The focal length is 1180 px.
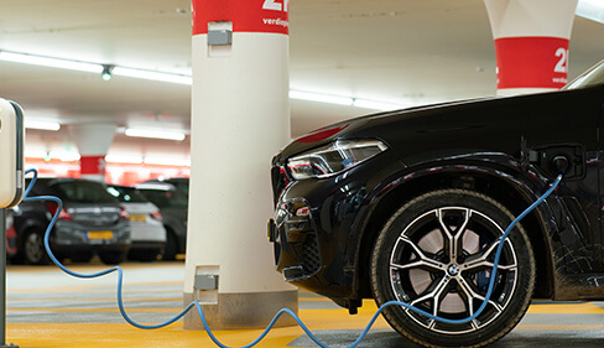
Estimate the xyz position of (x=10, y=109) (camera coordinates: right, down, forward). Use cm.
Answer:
(-149, -33, 601)

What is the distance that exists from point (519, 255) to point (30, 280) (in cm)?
1019

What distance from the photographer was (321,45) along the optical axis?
875 inches

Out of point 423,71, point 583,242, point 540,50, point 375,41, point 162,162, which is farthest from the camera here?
point 162,162

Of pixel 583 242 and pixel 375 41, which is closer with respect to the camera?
pixel 583 242

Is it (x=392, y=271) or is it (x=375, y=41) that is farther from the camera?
(x=375, y=41)

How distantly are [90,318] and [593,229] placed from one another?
407cm

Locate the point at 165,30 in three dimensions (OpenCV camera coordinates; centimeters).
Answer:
(-238, -250, 2052)

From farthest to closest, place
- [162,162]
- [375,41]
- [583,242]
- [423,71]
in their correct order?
[162,162]
[423,71]
[375,41]
[583,242]

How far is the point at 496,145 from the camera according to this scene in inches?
222

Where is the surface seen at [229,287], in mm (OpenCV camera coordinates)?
(-453, 713, 7399)

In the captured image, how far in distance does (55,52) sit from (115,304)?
1398 cm

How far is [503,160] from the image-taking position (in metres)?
5.63

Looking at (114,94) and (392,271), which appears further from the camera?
(114,94)

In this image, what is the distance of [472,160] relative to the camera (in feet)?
18.5

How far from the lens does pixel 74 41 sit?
21711 millimetres

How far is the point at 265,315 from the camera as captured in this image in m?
7.48

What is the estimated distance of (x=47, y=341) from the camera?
22.0 ft

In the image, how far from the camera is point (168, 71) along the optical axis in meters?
26.0

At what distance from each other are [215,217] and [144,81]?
794 inches

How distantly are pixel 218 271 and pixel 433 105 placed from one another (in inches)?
84.8

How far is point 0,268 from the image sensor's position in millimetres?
5983

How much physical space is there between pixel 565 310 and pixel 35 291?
613 cm
